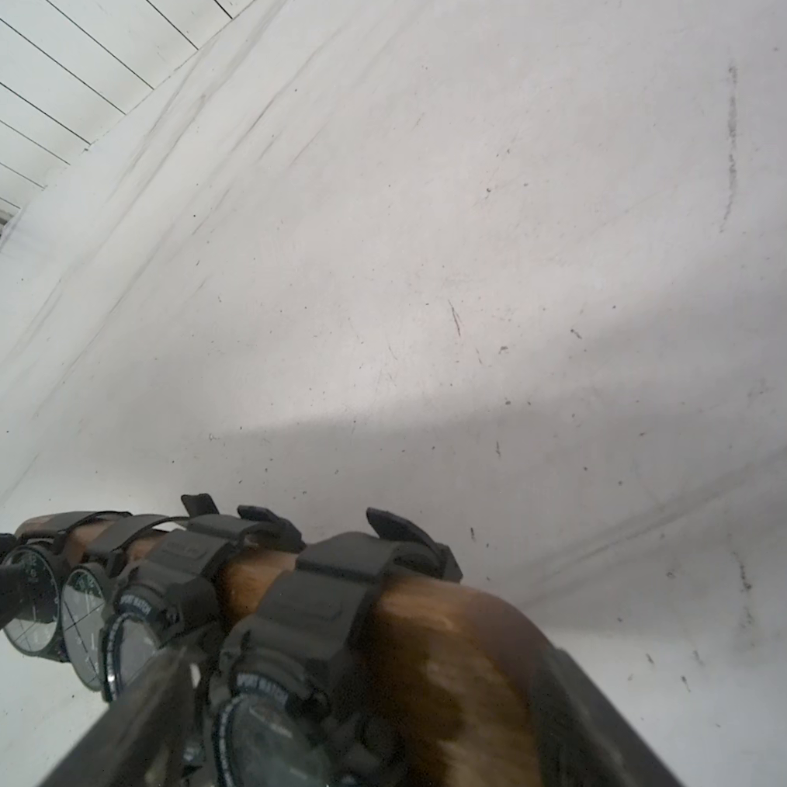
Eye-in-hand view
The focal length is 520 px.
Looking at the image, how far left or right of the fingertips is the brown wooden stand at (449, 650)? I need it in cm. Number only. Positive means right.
1.8
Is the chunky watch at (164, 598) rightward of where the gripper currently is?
no
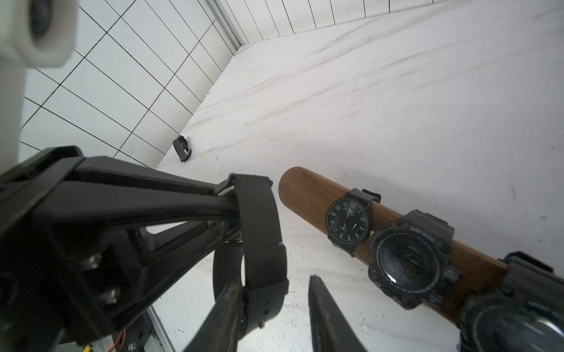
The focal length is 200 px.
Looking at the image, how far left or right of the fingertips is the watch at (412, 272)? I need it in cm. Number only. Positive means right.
10.0
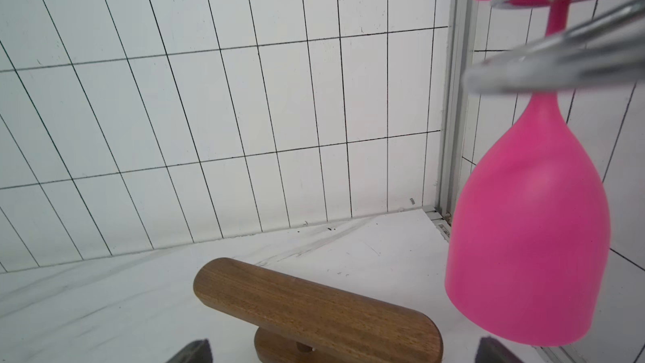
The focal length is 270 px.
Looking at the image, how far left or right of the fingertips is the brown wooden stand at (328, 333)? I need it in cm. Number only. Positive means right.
-1.1
